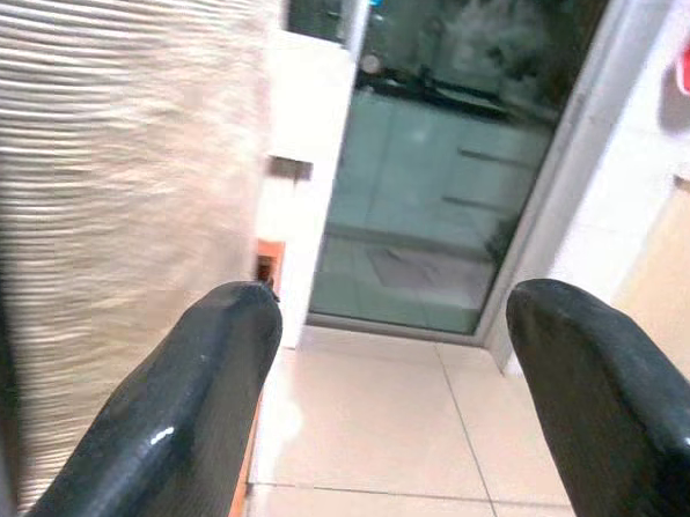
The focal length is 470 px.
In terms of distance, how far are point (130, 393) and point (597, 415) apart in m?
0.064

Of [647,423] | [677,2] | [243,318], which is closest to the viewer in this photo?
[647,423]

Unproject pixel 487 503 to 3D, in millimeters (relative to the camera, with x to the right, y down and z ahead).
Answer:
(302, 520, 994)

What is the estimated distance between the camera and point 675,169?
108.0 centimetres

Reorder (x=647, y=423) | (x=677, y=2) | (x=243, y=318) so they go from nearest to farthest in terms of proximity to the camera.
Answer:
(x=647, y=423) → (x=243, y=318) → (x=677, y=2)

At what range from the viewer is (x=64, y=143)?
0.100 metres

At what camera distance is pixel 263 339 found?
89 millimetres

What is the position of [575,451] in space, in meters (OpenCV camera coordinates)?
(0.036, 0.030, 0.073)

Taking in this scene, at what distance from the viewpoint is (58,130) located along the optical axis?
0.097 meters

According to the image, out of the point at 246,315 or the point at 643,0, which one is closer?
the point at 246,315

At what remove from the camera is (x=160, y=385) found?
6.2 cm

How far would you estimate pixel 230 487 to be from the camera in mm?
74

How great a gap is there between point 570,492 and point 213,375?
2.35 inches

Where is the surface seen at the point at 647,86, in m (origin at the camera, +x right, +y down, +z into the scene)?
(0.660, -0.377, 1.009)

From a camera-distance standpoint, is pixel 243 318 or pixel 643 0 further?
pixel 643 0

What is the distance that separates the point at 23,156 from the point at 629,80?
1.208m

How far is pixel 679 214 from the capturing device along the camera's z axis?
1080mm

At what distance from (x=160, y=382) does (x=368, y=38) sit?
3.771 ft

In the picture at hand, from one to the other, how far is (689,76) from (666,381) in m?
1.210

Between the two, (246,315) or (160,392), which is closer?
(160,392)

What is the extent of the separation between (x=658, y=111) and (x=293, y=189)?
0.889 m

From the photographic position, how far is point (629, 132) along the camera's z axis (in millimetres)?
1048

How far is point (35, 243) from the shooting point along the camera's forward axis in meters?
0.100
